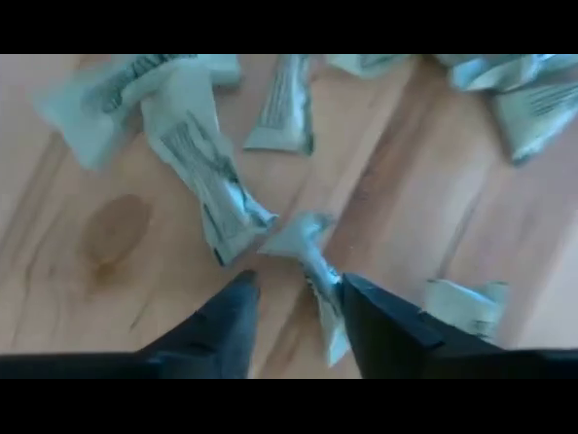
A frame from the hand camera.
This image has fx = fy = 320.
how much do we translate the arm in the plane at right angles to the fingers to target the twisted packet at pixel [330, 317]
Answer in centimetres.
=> 0.9 cm to the right, 0.8 cm down.
